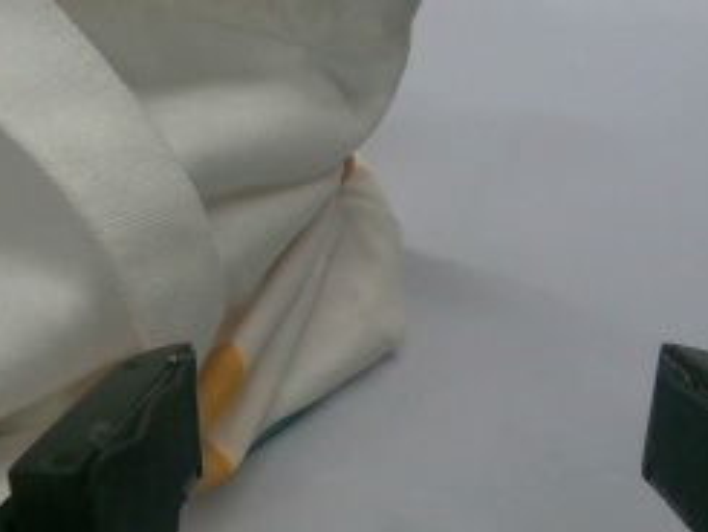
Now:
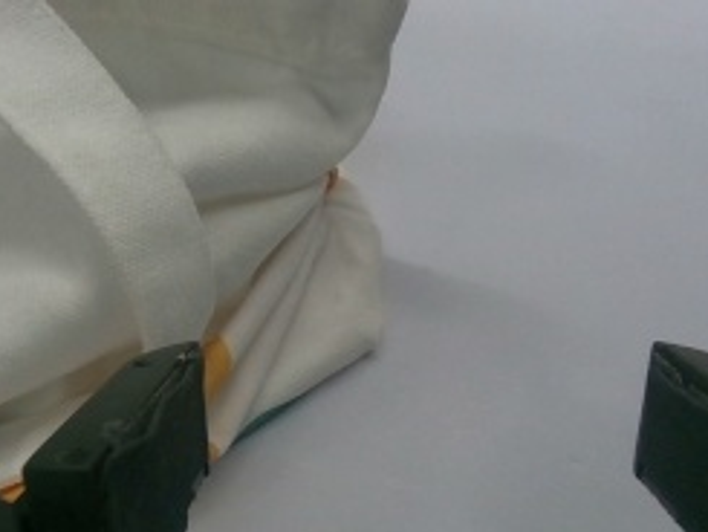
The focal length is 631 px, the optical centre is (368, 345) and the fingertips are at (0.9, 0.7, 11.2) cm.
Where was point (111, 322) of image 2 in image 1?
[110, 332]
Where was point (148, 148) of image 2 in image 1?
[148, 139]
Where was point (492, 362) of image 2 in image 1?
[518, 363]
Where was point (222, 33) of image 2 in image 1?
[227, 9]
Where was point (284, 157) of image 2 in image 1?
[297, 145]
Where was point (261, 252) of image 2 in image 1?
[273, 250]
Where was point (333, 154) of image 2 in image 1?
[349, 141]
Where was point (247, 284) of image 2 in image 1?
[258, 285]
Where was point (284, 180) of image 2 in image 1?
[297, 170]
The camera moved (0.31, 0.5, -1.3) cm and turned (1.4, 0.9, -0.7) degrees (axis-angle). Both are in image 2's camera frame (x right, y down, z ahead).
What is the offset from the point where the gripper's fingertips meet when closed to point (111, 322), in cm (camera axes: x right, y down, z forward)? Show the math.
Match in image 1: (110, 332)
Lens distortion: small
Corrected for the turn = (110, 332) rotated by (-1.4, -0.9, 0.7) degrees = (99, 344)
Shift in y = 344 - 322 = 22 px
Pixels from centre = 344 - 345 = -1 px
Depth = (focal length * move down - pixels from centre * move ahead) / shift = (631 * 0.5 - (-1) * (-1.3)) / 22 = (315.5 - 1.3) / 22 = 314.2 / 22 = 14.3 cm
Right of the camera = (x - centre x) * depth / focal length = (111 - 368) * 14.3 / 631 = -5.8 cm
Down from the camera = (y - centre y) * depth / focal length = (322 - 345) * 14.3 / 631 = -0.5 cm
Offset = (right, down, depth) - fingertips = (-5.8, -0.5, 14.3) - (0.9, 0.7, 11.2) = (-6.7, -1.2, 3.1) cm
Between the fingers? no
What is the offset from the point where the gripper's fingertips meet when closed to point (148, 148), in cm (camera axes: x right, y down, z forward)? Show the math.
Match in image 1: (148, 139)
Lens distortion: small
Corrected for the turn = (148, 139) rotated by (-1.4, -0.9, 0.7) degrees = (141, 152)
Shift in x = 141 - 148 = -7 px, too small to triangulate
Estimated depth ≈ 13.0 cm
Right of the camera = (x - centre x) * depth / focal length = (148 - 368) * 13.0 / 631 = -4.5 cm
Down from the camera = (y - centre y) * depth / focal length = (148 - 345) * 13.0 / 631 = -4.1 cm
Offset = (right, down, depth) - fingertips = (-4.5, -4.1, 13.0) - (0.9, 0.7, 11.2) = (-5.4, -4.8, 1.8) cm
Between the fingers? no
